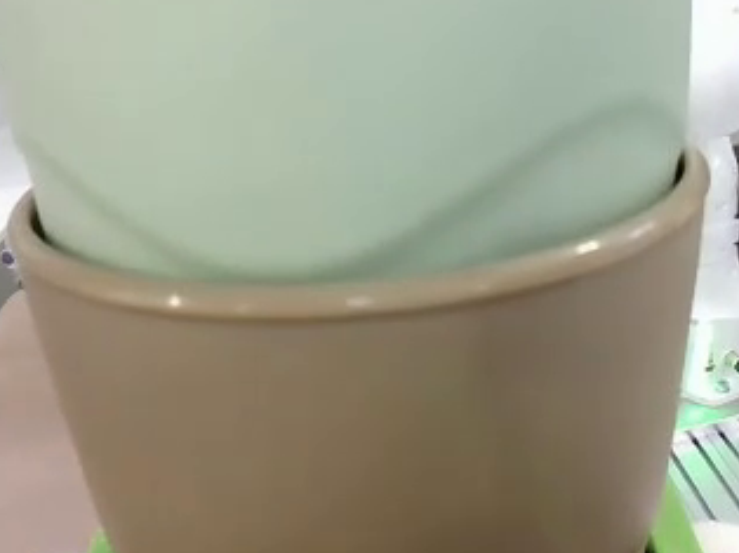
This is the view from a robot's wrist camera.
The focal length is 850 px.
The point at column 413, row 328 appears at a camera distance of 70 millimetres.
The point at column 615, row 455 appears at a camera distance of 87 millimetres.
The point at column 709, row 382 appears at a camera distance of 839 millimetres.
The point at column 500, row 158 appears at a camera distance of 69 millimetres.
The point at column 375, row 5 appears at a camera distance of 62 millimetres.
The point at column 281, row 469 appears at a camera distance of 77 millimetres.
